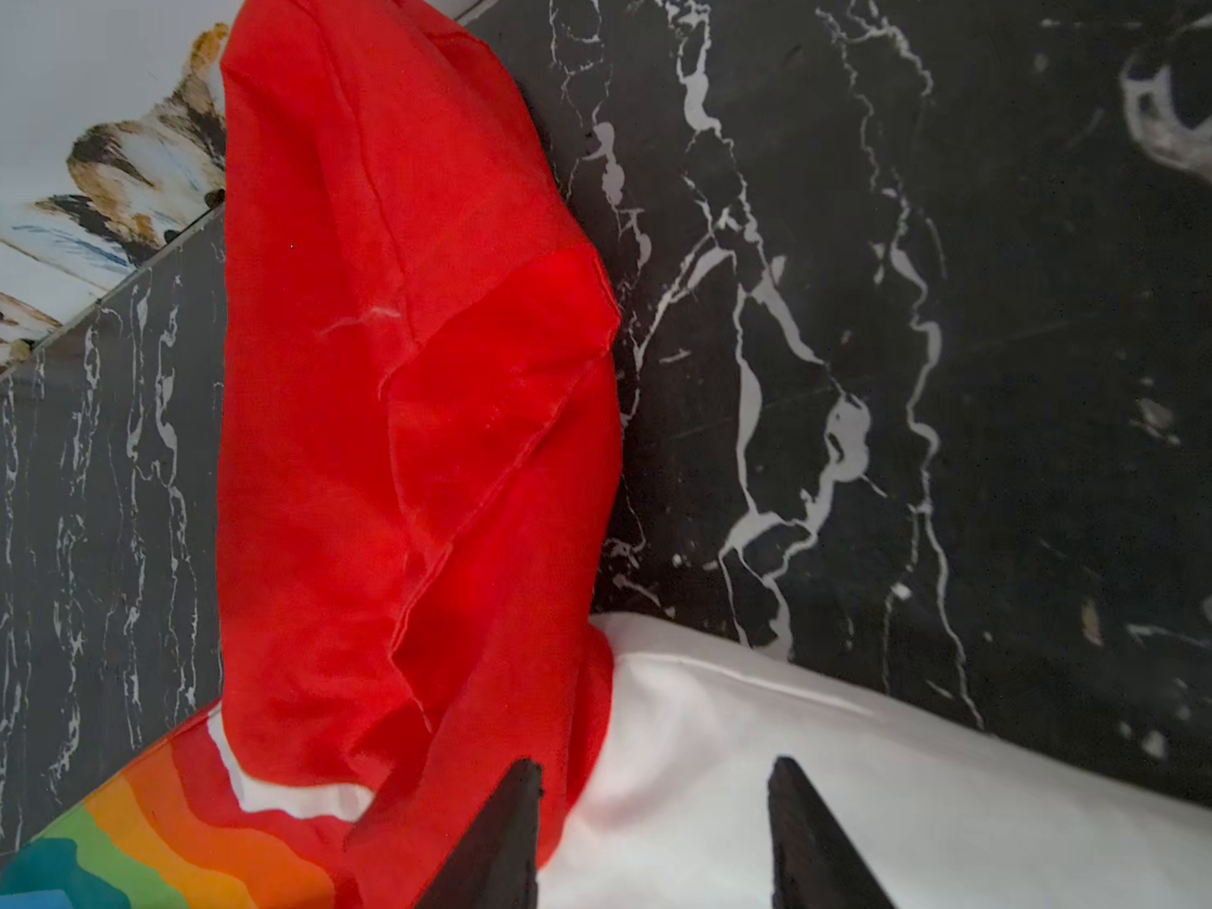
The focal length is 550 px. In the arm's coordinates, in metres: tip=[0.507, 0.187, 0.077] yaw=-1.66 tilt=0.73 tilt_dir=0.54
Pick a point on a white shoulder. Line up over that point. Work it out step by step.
White shoulder: pixel (741, 723)
Spot straight below the gripper: (748, 709)
Error right in the picture ≈ -0.002 m
Error up in the picture ≈ -0.003 m
Picture right, in the arm's axes = (cos(yaw), sin(yaw)) = (cos(-1.66), sin(-1.66)) = (-0.089, -0.996)
Picture up, in the arm's axes = (-sin(yaw), cos(yaw)) = (0.996, -0.089)
Move = error right × picture right + error up × picture up = -0.002 × (-0.089, -0.996) + (-0.003) × (0.996, -0.089) = (-0.003, 0.002) m
Goal = tip + move = (0.507, 0.187) + (-0.003, 0.002) = (0.504, 0.189) m
Length of the move = √((-0.003)² + 0.002²) = 0.004 m
Already lined up (within 0.02 m)? 0.004 < 0.02, so yes
